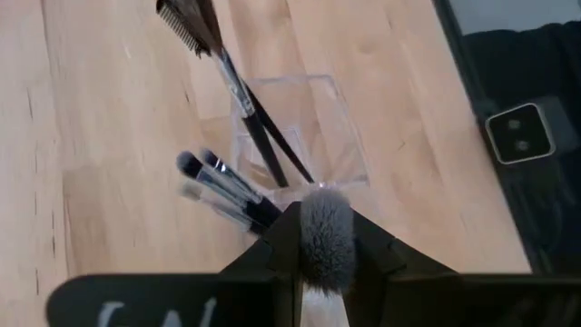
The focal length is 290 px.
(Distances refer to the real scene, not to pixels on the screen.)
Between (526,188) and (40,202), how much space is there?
356mm

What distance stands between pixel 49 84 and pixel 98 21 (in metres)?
0.057

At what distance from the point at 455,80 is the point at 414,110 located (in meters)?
0.057

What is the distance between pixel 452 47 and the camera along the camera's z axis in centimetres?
27.7

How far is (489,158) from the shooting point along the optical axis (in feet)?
0.855

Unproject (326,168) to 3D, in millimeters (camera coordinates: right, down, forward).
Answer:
(26, 2, 226)

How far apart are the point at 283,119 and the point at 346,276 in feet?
0.547

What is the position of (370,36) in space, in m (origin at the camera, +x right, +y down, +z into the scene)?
(0.069, -0.114, 0.259)

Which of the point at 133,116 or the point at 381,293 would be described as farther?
the point at 133,116

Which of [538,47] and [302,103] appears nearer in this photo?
[302,103]

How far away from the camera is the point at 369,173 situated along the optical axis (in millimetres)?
233

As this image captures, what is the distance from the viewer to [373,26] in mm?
262

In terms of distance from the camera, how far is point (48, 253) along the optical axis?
17.7 cm

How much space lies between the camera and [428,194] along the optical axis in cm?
24.1

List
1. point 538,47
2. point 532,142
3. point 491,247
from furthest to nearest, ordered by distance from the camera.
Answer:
point 538,47, point 491,247, point 532,142

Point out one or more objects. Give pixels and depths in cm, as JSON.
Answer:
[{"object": "grey tuft", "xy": [326, 238], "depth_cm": 7.5}, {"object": "comb-tipped brush", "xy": [186, 28], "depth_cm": 10.8}]

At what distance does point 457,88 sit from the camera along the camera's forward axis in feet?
0.881

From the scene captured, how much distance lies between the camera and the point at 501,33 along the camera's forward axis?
16.09 inches
